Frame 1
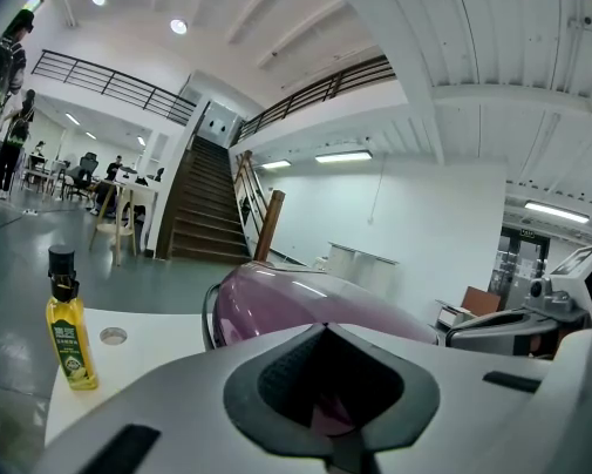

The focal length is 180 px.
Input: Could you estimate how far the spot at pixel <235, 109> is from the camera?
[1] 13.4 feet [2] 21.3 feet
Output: 2
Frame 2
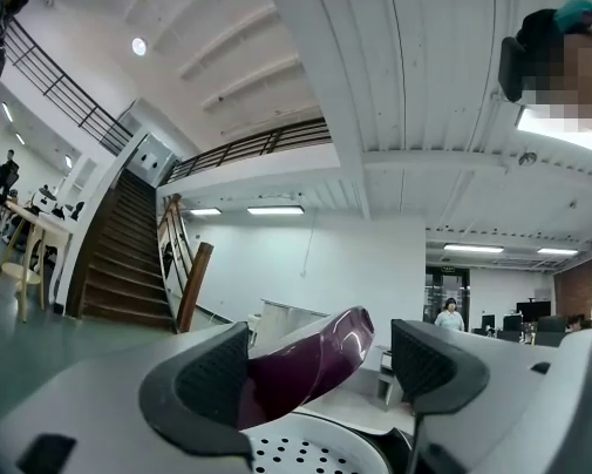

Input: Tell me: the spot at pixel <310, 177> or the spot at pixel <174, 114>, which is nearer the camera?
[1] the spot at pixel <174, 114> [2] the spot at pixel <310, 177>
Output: 2
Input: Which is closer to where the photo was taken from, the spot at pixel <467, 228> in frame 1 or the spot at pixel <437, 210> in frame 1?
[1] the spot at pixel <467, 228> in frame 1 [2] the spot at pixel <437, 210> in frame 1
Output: 1
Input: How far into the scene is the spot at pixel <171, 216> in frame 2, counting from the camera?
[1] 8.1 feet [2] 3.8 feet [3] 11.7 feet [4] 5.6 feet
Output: 3
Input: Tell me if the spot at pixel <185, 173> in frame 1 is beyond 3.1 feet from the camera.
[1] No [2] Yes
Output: 2
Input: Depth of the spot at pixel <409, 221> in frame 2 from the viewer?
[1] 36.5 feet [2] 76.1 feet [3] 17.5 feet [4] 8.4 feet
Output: 4
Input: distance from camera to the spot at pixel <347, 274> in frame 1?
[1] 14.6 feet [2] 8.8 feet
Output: 2
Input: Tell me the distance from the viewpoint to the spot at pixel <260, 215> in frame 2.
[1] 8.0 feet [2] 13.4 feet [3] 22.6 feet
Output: 2
